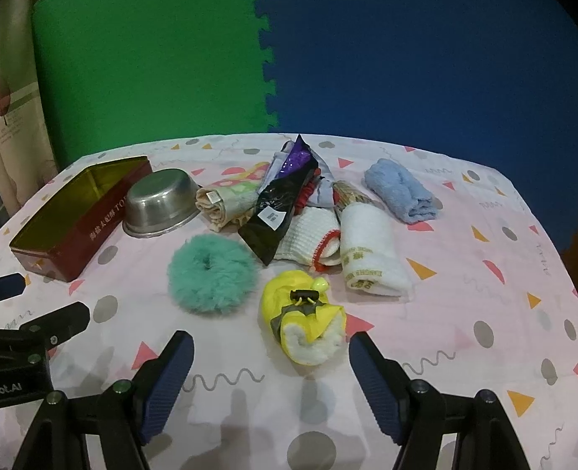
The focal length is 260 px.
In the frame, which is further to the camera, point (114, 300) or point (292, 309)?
point (114, 300)

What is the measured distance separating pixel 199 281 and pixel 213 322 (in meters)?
0.04

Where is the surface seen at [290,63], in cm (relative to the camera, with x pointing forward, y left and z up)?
(43.5, -1.0, 34.7)

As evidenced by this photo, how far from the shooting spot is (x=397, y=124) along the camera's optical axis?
0.47 m

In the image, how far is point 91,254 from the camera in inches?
10.13

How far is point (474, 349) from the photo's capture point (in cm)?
16.5

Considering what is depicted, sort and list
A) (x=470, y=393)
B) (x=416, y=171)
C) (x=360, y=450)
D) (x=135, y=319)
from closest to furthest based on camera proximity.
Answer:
1. (x=360, y=450)
2. (x=470, y=393)
3. (x=135, y=319)
4. (x=416, y=171)

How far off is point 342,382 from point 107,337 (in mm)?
202

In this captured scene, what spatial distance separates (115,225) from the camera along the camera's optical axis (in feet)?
0.99

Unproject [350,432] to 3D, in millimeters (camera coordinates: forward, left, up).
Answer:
(127, -43, -126)

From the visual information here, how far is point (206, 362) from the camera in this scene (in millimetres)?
167

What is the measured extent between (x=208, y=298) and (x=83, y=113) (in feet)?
2.58

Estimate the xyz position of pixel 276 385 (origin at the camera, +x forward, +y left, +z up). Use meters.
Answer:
(0.155, 0.008, -0.103)

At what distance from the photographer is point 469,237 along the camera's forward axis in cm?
27.7

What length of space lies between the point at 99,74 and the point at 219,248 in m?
0.69

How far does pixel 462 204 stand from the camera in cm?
33.5

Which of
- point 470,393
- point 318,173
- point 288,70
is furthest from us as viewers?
point 288,70

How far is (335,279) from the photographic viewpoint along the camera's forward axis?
23.1 centimetres

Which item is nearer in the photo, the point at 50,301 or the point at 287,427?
the point at 287,427

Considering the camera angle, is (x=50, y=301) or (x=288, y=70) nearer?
(x=50, y=301)

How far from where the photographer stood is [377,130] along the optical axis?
486 millimetres

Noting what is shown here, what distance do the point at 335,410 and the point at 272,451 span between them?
50 millimetres

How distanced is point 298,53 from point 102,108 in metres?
0.55
